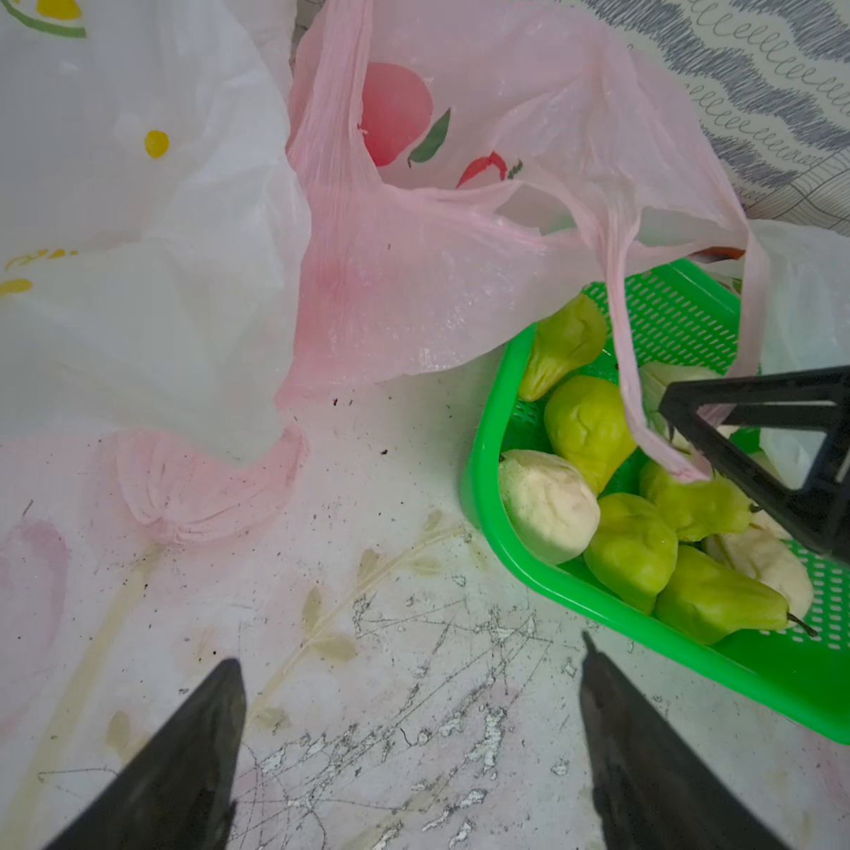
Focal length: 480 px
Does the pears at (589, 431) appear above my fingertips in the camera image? yes
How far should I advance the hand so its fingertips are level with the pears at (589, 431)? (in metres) 0.240 metres
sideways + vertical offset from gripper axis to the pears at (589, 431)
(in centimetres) right by 12.7 centimetres; down by 7.8 centimetres
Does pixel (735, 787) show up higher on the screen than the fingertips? no
